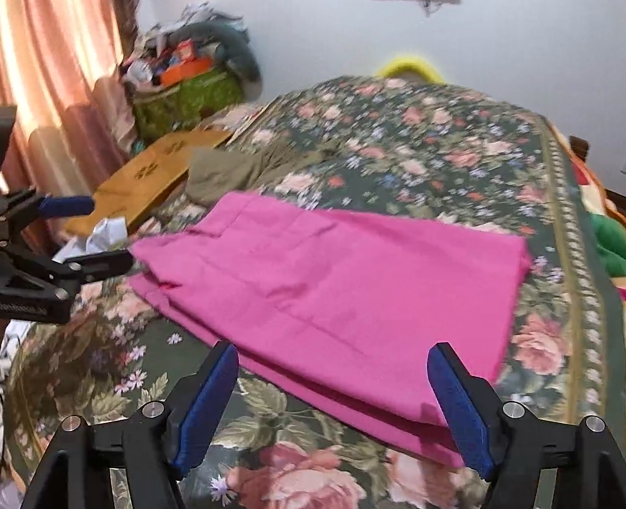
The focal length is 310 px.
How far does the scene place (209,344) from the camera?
0.19m

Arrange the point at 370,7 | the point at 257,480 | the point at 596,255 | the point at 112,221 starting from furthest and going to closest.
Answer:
the point at 370,7, the point at 112,221, the point at 596,255, the point at 257,480

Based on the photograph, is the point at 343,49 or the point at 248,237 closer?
the point at 248,237

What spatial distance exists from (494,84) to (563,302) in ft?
4.59

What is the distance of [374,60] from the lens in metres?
1.31

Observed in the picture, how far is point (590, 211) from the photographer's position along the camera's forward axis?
0.31 metres

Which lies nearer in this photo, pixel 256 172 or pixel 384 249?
pixel 384 249

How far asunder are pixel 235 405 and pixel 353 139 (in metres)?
0.62

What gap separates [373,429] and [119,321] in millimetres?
211

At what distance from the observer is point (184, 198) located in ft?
1.84

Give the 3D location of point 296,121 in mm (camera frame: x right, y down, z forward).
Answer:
(-44, -328, 714)

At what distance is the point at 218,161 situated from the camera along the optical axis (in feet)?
2.00

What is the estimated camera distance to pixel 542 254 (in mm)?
272

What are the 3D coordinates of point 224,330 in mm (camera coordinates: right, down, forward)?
(-59, 49, 193)

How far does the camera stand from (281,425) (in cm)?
14.7

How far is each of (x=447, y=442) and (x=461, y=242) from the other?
212 mm

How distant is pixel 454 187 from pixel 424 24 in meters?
1.19

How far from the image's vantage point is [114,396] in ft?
0.50

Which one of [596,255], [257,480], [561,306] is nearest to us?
[257,480]

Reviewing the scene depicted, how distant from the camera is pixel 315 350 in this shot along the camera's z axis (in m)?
0.19

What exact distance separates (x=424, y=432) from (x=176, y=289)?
0.20 meters

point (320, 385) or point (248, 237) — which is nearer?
point (320, 385)

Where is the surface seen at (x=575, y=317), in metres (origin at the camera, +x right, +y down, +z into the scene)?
(0.228, 0.052, 0.193)
